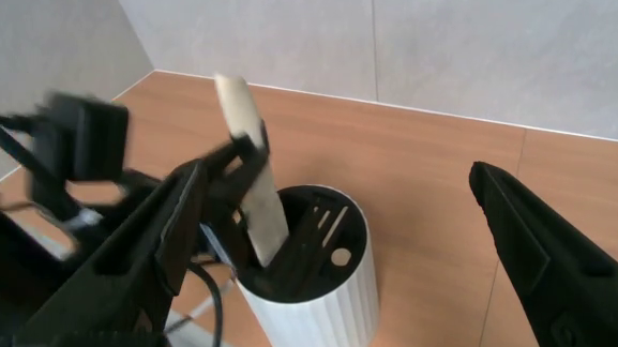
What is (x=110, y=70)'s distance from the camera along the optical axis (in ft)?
3.440

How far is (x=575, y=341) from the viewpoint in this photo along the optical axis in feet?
0.249

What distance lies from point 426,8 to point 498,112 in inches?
10.21

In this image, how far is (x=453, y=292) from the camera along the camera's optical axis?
1.638 feet

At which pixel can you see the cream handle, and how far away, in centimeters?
(242, 122), 32.2 centimeters

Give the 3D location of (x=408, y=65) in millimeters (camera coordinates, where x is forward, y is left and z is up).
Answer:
(739, -212, 230)

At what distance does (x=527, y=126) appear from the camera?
698 mm

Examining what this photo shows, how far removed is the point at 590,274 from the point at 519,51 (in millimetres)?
657

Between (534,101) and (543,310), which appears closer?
(543,310)

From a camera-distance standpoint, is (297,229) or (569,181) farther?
(569,181)

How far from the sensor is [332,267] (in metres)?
0.343

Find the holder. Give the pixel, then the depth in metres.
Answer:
(317, 292), 0.325 metres

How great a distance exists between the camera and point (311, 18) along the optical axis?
777 mm

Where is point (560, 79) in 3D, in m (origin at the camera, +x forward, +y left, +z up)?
(0.605, -0.447, 0.167)

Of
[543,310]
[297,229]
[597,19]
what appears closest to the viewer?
[543,310]

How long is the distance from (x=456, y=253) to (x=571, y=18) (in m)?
0.410

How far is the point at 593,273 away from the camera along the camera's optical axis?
0.257 ft

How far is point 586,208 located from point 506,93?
0.828 ft

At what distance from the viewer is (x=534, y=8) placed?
0.550 metres
